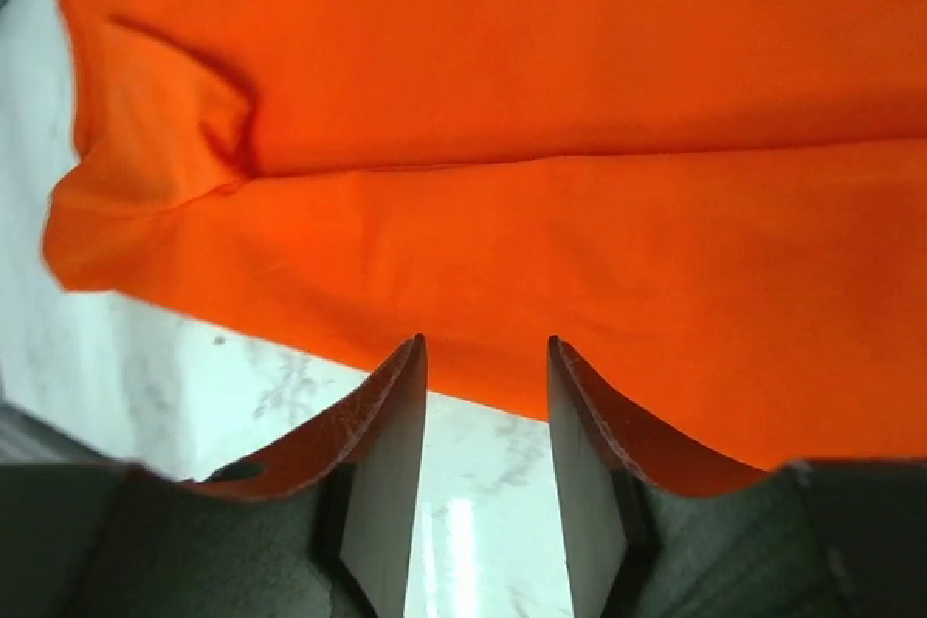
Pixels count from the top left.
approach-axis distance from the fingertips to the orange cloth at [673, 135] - 8.9 cm.
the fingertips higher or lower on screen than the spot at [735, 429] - Higher.
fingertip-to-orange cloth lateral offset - 6.5 cm right.
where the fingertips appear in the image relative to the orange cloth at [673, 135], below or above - Below.
